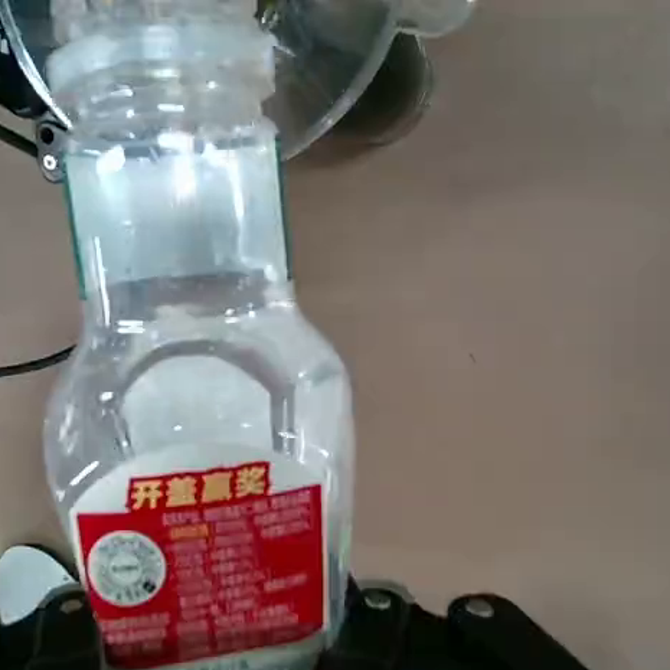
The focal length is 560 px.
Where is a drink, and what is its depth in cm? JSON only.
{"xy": [195, 434], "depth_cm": 9.6}
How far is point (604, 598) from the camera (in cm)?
54.6
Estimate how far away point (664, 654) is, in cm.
54.4
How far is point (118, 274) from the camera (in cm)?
10.4
